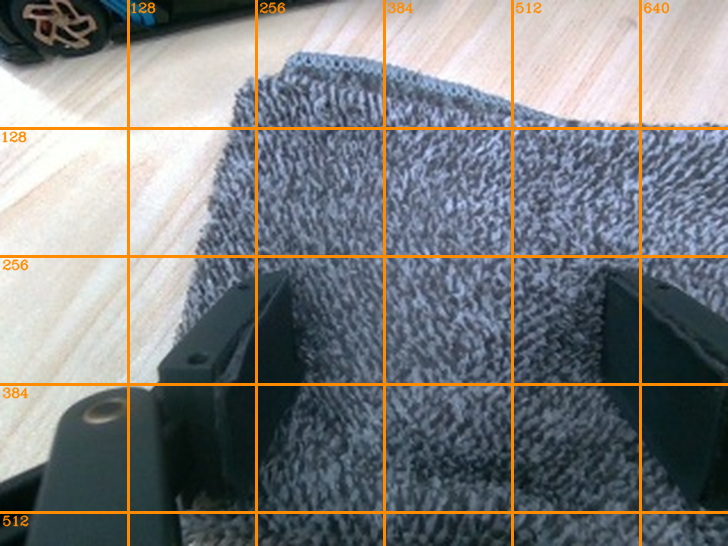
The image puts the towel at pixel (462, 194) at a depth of 9.5 cm.
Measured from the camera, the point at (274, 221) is 9.5 cm away.
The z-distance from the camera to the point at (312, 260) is 9.3 cm.
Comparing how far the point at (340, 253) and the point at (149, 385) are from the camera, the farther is the point at (149, 385).
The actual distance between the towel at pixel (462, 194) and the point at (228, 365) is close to 5.4 cm.
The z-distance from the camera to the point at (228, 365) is 6.7 cm.
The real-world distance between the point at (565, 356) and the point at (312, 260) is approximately 4.9 cm.
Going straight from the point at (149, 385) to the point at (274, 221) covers 5.3 cm.
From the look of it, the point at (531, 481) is 7.9 cm from the camera.
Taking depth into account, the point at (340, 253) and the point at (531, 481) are 5.1 cm apart.
